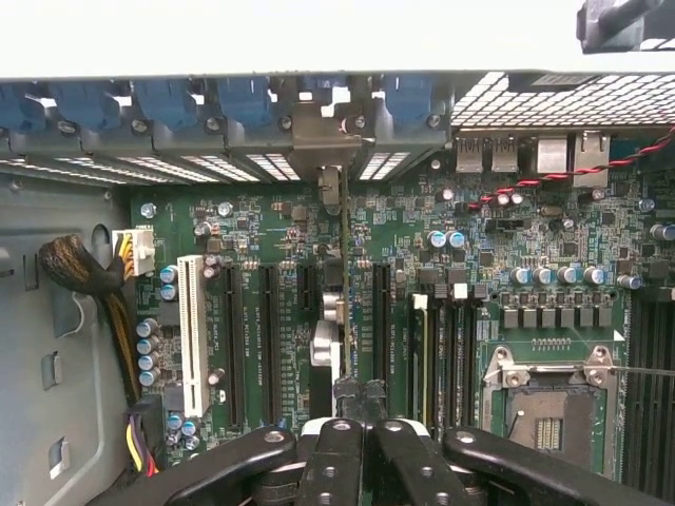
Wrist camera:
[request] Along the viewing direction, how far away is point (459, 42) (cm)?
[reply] Point (459, 42) sits about 7.3 centimeters away.
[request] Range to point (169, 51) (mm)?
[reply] I'd estimate 73 millimeters.
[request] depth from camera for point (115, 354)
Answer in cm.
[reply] It's about 22.1 centimeters away.
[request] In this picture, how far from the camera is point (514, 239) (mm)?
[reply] The depth is 226 millimeters.
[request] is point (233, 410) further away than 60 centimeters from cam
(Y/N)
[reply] N
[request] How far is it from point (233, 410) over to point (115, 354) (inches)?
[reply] ~2.8 inches
